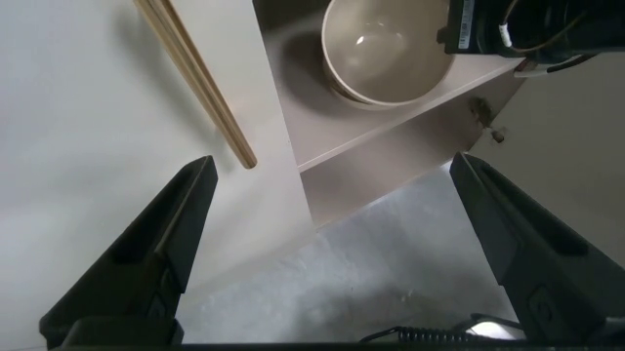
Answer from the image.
Query: Tell me the distance from the viewpoint to the surface at 529,153. A rough figure will do.
Result: 58 centimetres
Query: Depth difference? the surface at 417,171 vs. the surface at 573,163. A rough figure will do.
Result: 20 centimetres
Query: Who is nearer to the camera, the surface at 345,53 or the surface at 214,107?
Result: The surface at 214,107
Query: Which is the closer of the two, the surface at 453,145 or the surface at 428,51?
Result: The surface at 428,51
